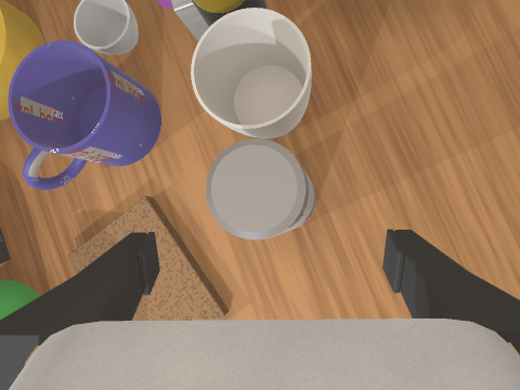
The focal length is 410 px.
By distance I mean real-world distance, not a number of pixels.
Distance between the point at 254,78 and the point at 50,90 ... 16.4 centimeters
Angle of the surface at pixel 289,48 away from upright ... 6°
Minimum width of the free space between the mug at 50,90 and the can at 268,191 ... 9.8 centimeters
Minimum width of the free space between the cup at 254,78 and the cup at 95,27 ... 8.7 centimeters
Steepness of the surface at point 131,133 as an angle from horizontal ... 90°
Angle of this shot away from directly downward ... 11°
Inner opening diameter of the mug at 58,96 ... 7.4 centimeters
